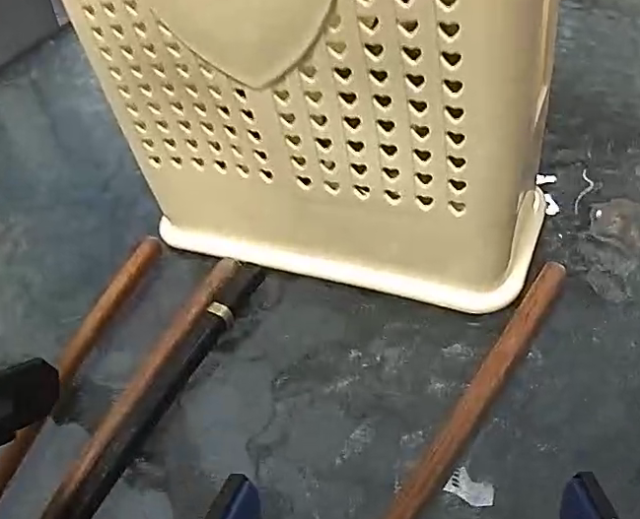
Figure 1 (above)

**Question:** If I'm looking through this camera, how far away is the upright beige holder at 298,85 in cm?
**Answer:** 14.6

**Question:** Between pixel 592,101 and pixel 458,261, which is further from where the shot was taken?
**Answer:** pixel 592,101

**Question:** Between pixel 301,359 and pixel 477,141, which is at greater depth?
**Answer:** pixel 301,359

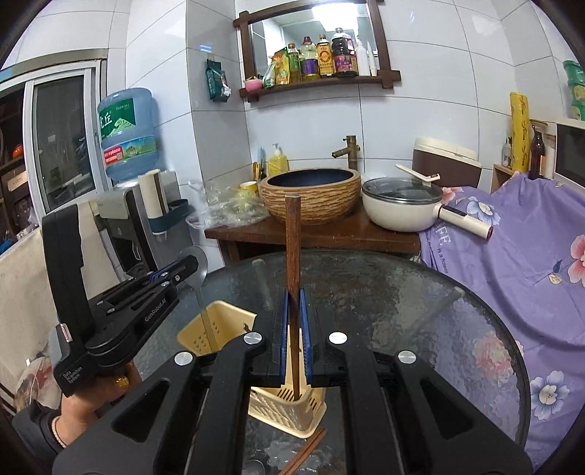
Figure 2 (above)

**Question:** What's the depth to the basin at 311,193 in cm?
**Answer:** 69.1

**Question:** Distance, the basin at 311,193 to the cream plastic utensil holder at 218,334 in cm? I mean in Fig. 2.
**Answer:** 53.7

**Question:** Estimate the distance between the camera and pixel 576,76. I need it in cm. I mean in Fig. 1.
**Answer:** 26.8

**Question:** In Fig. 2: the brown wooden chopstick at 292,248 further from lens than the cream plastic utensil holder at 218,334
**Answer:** Nope.

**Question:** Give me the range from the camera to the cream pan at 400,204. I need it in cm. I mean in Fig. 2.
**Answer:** 58.4

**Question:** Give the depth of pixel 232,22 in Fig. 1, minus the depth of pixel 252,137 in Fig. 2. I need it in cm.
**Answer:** -97.0

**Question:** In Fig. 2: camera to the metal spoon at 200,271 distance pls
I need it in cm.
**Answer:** 23.1

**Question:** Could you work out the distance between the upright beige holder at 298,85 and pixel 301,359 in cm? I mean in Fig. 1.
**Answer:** 7.9

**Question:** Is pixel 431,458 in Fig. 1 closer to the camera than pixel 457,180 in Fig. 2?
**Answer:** Yep.

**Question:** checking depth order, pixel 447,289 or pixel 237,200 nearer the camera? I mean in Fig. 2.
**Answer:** pixel 447,289

